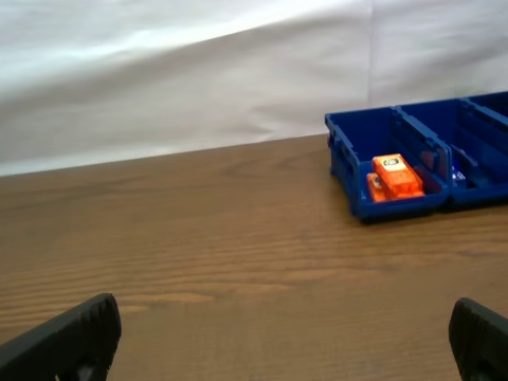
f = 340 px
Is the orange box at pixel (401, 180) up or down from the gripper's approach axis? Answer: down
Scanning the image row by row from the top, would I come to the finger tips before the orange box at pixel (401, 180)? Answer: no
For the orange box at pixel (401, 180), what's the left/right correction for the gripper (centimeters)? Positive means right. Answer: 12
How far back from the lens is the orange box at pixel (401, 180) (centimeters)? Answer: 38
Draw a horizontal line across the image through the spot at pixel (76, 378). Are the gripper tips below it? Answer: no
